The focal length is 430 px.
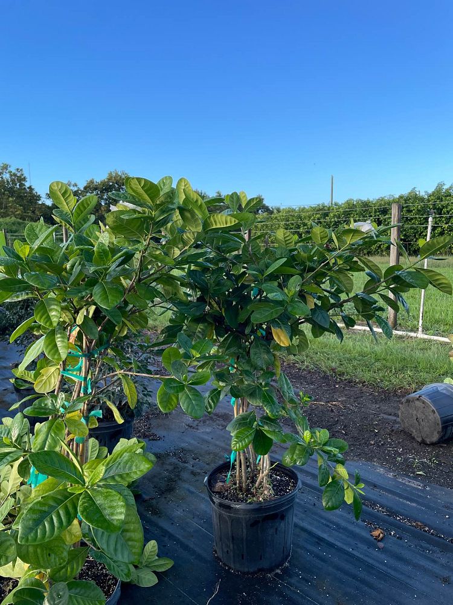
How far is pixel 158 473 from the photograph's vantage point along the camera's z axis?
8.07 feet

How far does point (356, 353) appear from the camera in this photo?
4.28 meters

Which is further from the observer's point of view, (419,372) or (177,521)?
(419,372)

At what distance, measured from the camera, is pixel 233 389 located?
4.09 feet

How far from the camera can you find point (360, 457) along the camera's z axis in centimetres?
259

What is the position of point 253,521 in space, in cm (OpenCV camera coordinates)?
(10, 80, 158)

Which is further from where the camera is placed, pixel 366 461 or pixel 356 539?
pixel 366 461

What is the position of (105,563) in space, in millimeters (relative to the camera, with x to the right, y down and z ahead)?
(-208, 449, 739)

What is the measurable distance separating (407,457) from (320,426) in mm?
608

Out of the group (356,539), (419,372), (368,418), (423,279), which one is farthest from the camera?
(419,372)

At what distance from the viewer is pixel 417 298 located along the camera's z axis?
7.22 meters

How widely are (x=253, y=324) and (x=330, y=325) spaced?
0.23 metres

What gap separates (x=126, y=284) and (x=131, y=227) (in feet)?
1.02

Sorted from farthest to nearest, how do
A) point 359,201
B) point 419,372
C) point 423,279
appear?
point 359,201, point 419,372, point 423,279

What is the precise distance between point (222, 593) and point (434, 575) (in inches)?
32.7

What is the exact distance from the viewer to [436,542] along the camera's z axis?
185cm

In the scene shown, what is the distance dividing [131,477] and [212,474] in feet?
4.17

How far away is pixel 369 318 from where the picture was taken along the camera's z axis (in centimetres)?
132

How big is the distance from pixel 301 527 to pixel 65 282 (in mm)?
1655

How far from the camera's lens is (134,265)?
1052 millimetres

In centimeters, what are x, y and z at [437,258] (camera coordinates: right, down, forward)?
(56, -12, 115)

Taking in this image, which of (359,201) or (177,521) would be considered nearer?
(177,521)

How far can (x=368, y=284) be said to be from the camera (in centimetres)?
130
